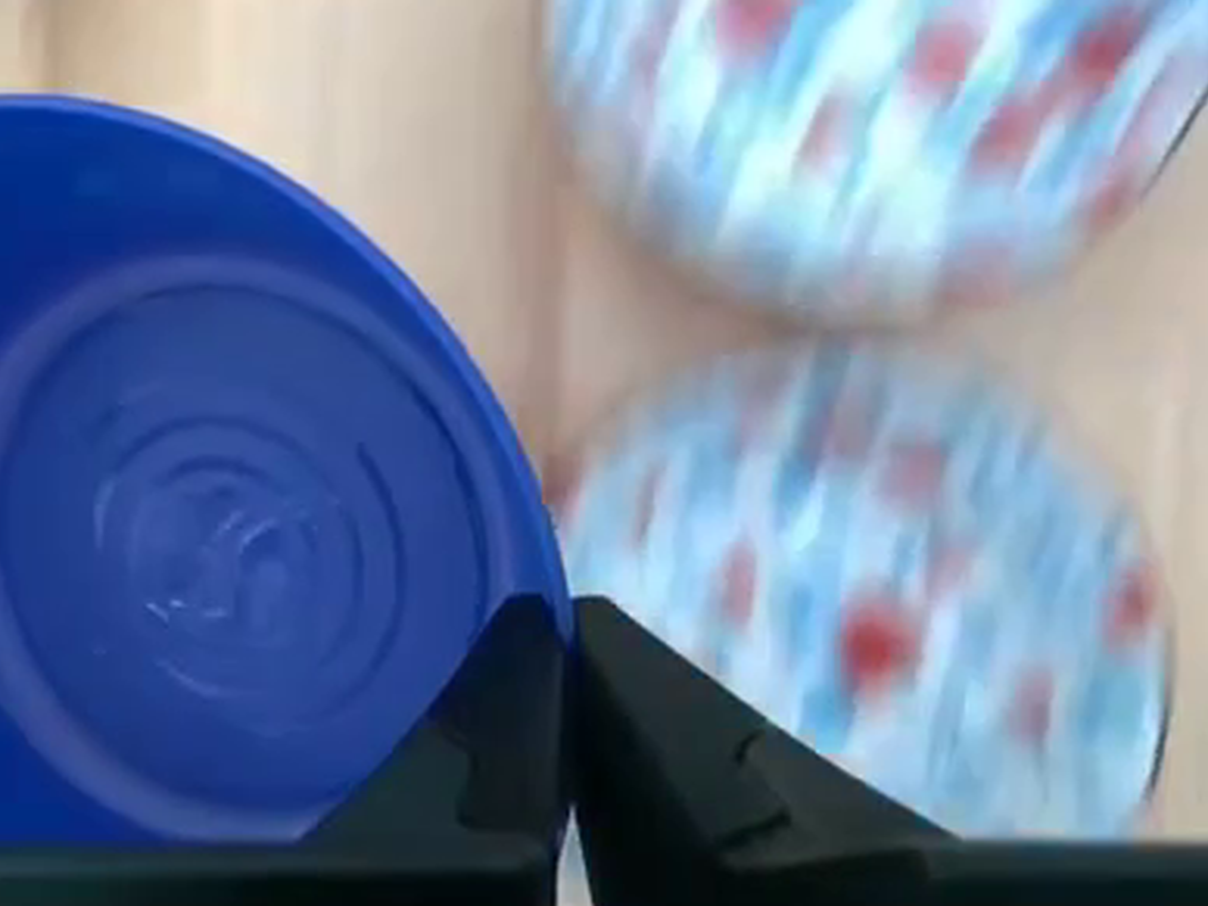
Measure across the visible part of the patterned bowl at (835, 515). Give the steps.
Physical size ≈ 13.6 cm
Edges: (653, 401), (1159, 736)
Size in the image = √((1159 - 653)² + (736 - 401)²) = 607 px
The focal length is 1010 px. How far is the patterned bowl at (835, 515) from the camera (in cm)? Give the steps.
Depth = focal length × physical size / size in the image = 1010 × 13.6 / 607 = 22.6 cm
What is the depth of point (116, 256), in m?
0.13
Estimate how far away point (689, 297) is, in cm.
23.8
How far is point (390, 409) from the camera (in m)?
0.13
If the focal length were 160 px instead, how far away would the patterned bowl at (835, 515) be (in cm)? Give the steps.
Depth = focal length × physical size / size in the image = 160 × 13.6 / 607 = 3.6 cm
